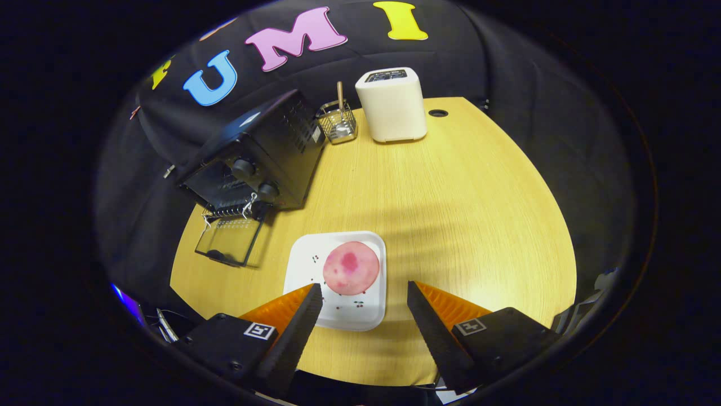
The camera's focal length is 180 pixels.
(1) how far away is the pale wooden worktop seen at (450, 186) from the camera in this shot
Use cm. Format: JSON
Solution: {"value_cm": 26.9}
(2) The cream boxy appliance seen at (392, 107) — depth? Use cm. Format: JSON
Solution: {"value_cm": 29.0}
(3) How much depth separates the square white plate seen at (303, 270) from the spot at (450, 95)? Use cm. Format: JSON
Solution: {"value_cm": 31.6}
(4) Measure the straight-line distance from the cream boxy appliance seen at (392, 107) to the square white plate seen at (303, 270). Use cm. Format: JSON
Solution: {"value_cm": 36.0}
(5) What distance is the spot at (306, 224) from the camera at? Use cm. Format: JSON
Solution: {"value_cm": 32.1}
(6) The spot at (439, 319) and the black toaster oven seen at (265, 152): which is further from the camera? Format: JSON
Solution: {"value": "black toaster oven seen at (265, 152)"}
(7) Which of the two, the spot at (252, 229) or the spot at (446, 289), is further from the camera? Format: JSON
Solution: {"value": "spot at (252, 229)"}
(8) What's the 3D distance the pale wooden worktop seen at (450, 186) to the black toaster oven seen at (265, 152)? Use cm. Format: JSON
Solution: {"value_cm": 29.4}
